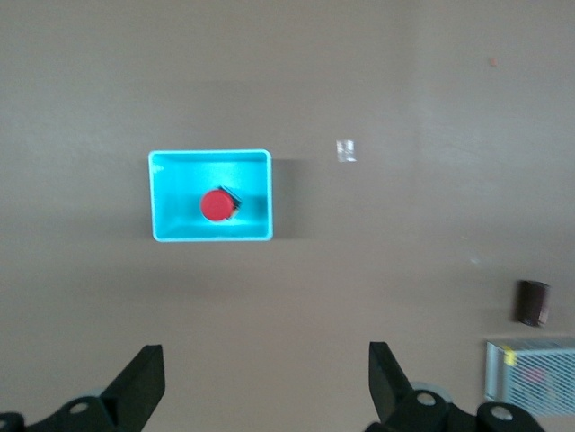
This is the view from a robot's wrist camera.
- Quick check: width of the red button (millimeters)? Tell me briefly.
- Approximately 40 mm.
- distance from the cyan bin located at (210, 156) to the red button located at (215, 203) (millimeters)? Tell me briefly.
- Just about 70 mm.
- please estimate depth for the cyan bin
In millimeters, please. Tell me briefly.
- Somewhere near 440 mm.
